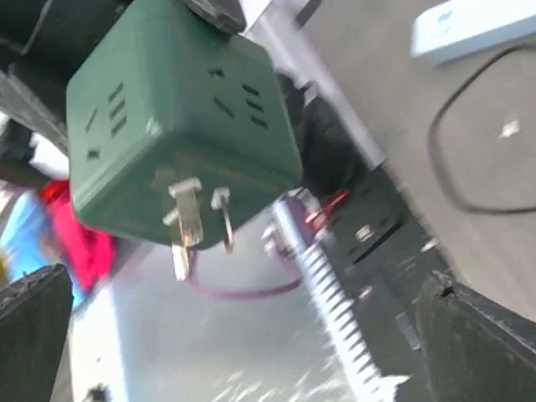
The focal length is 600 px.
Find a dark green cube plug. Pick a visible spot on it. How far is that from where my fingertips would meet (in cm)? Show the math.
Where the fingertips would meet: pixel (241, 286), depth: about 14.9 cm
Dark green cube plug: pixel (177, 117), depth: about 15.8 cm
Forward = object depth - fingertip depth = 15.8 - 14.9 = 0.9 cm
Right of the fingertips: about -1.7 cm
Down from the fingertips: about -4.3 cm
Distance = sqrt(forward^2 + right^2 + down^2) = sqrt(0.9^2 + (-1.7)^2 + (-4.3)^2) = 4.7 cm
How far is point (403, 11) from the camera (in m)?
0.598
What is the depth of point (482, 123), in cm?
48.7
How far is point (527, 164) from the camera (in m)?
0.446
